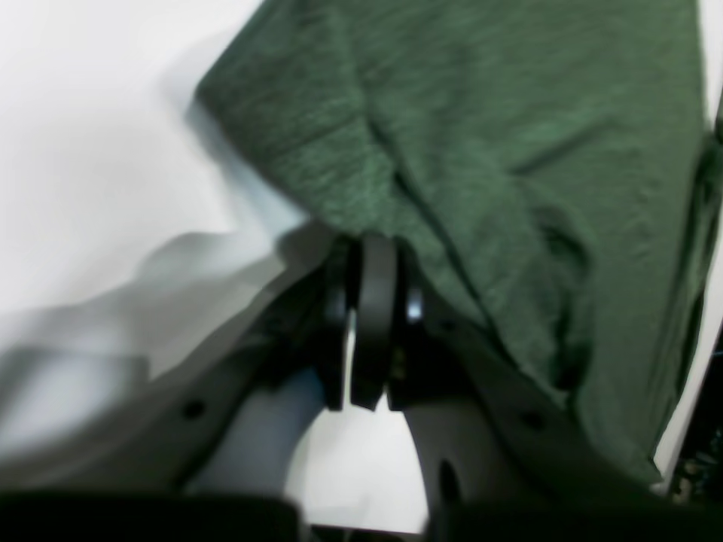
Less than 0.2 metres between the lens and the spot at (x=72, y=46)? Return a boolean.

true

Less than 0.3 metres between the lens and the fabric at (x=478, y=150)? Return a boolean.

true

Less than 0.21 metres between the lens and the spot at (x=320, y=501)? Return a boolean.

true

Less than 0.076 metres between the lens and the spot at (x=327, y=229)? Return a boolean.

false

